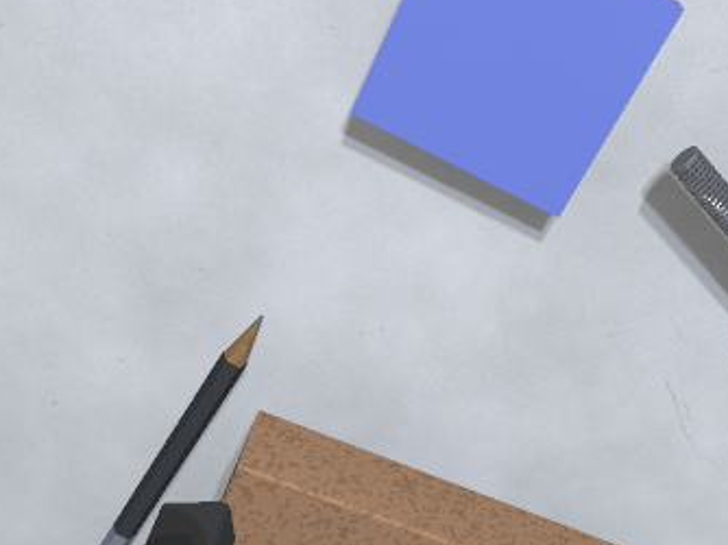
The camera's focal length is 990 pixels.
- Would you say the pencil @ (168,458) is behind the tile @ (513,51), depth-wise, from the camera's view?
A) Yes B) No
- A)
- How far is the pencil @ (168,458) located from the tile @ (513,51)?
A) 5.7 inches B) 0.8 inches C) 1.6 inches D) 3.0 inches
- A)
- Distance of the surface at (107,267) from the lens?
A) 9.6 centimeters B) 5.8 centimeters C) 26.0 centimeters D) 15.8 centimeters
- C)
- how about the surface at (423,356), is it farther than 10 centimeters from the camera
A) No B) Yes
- B)
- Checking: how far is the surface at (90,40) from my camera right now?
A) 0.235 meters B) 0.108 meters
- A)
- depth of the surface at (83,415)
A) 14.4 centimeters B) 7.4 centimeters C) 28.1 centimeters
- C)
